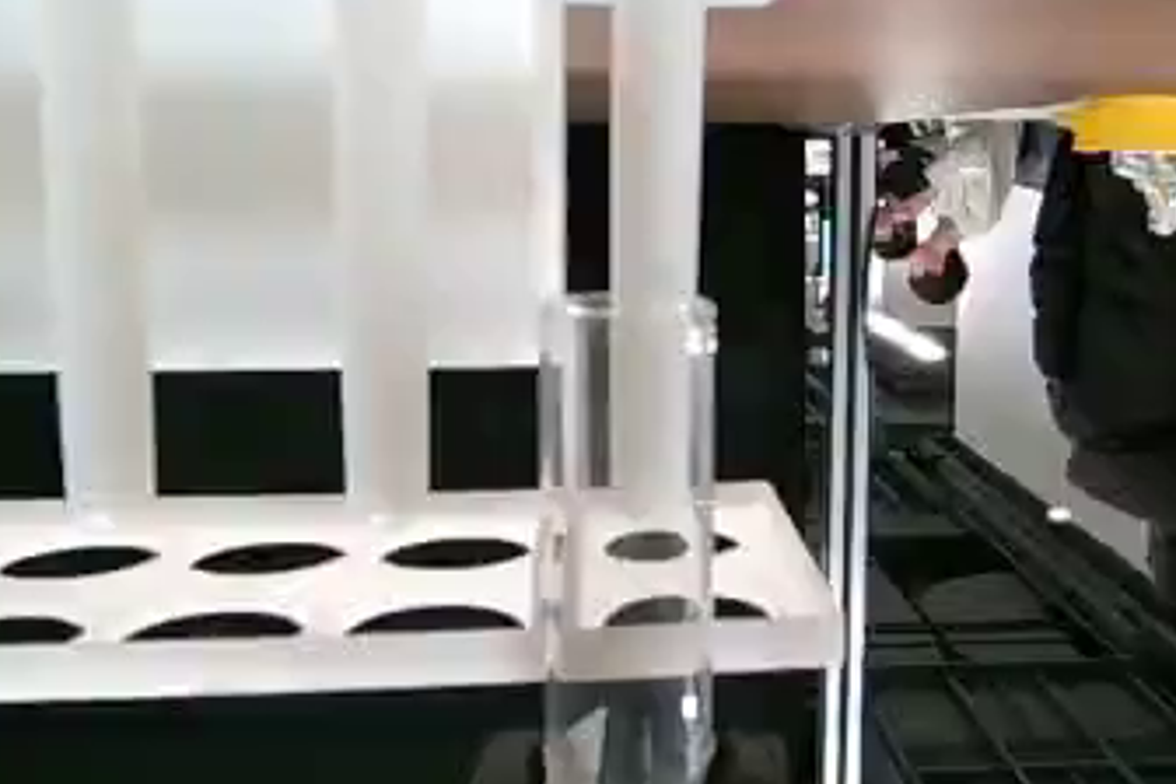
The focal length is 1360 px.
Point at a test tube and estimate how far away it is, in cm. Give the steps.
Location: (624, 554)
Endpoints: (547, 742), (712, 742)
Apparent size = 712 - 547 = 165 px
Actual size ≈ 1.7 cm
Distance from the camera = focal length × actual size / apparent size = 1360 × 1.7 / 165 = 14.0 cm
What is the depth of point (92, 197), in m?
0.14
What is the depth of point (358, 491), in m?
0.16
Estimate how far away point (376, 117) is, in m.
0.14
